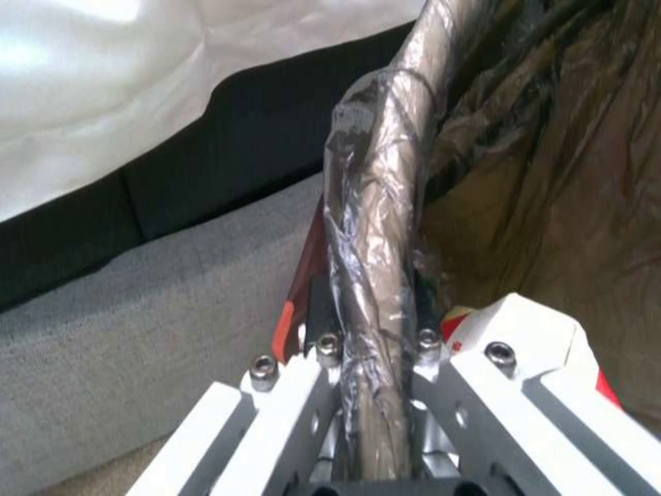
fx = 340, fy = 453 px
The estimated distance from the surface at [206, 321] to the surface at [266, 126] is 6 in.
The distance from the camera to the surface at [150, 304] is 11 in.
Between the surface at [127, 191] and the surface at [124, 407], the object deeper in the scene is the surface at [124, 407].
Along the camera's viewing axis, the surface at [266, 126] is 11 in out.
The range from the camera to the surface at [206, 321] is 13 in.
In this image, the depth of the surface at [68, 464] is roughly 13 in.
